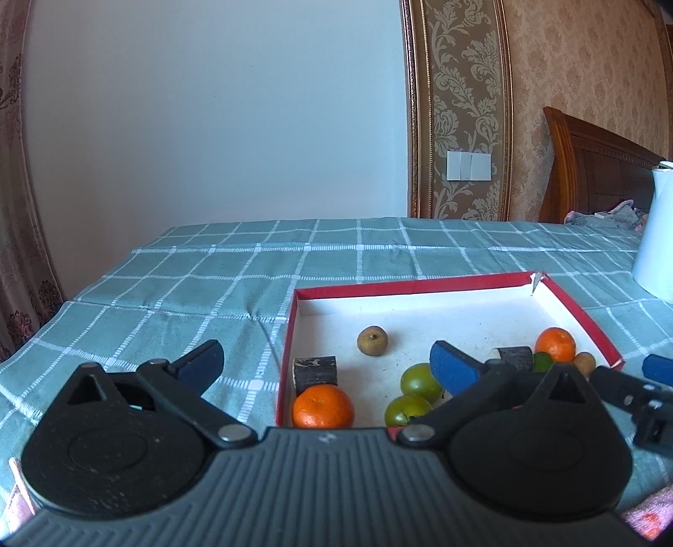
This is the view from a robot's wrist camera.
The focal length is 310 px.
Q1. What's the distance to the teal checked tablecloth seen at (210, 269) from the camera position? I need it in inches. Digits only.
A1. 19.4

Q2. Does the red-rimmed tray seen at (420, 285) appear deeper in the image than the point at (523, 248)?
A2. no

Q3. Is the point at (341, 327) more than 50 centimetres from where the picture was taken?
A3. no

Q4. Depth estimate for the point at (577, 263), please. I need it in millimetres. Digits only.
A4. 446

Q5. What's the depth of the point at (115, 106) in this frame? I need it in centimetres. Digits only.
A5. 68.7

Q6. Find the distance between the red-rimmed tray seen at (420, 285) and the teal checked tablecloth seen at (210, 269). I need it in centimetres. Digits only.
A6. 33.2

